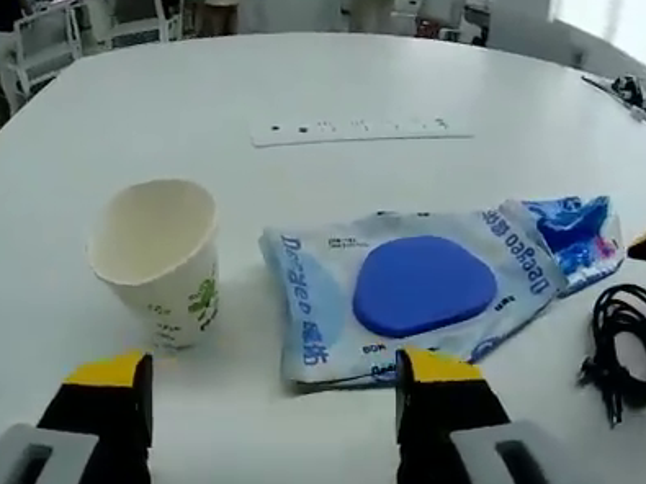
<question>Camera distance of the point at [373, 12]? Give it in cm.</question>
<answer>274.4 cm</answer>
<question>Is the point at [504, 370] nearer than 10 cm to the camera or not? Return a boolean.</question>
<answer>false</answer>
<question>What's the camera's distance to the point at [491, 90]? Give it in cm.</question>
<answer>58.0 cm</answer>
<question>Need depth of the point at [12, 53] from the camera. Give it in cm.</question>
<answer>145.7 cm</answer>
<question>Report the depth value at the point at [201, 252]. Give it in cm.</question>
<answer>14.6 cm</answer>
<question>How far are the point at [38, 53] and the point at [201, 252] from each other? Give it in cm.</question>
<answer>275.6 cm</answer>
